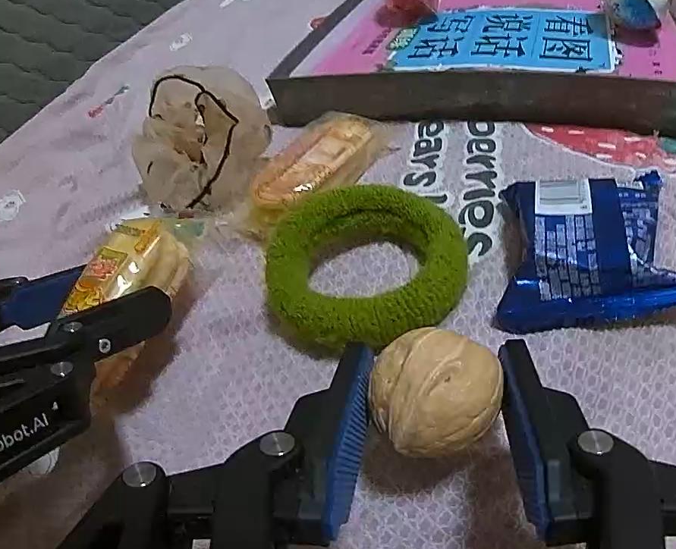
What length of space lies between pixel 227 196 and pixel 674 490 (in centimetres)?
23.5

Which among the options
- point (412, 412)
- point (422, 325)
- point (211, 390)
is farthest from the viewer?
point (211, 390)

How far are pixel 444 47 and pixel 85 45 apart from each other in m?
0.613

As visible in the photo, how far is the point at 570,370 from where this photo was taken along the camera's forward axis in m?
0.134

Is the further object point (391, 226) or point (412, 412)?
point (391, 226)

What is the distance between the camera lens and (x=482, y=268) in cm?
17.5

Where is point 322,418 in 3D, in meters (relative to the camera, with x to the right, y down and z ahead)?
(-0.004, 0.029, 0.090)

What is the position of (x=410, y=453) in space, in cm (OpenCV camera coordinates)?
(1.5, 4.1, 10.0)

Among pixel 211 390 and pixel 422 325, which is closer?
pixel 422 325

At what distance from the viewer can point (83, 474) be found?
0.163 m

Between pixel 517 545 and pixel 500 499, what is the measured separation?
0.049 feet

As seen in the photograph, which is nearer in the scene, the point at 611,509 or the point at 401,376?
the point at 611,509

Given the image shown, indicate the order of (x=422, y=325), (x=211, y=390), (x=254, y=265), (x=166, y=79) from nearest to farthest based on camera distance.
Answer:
(x=422, y=325)
(x=211, y=390)
(x=254, y=265)
(x=166, y=79)

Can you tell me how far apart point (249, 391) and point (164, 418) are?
0.040 metres

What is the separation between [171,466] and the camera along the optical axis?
155 millimetres

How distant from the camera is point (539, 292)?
5.81 inches

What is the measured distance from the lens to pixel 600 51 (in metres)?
0.266

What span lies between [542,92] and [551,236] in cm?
12.1

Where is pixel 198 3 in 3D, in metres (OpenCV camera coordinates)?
(-0.236, -0.402, 0.609)

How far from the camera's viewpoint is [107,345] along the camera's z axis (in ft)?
0.486

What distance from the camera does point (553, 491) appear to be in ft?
0.210

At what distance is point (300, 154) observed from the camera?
0.230 m

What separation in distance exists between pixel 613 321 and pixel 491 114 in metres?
0.157
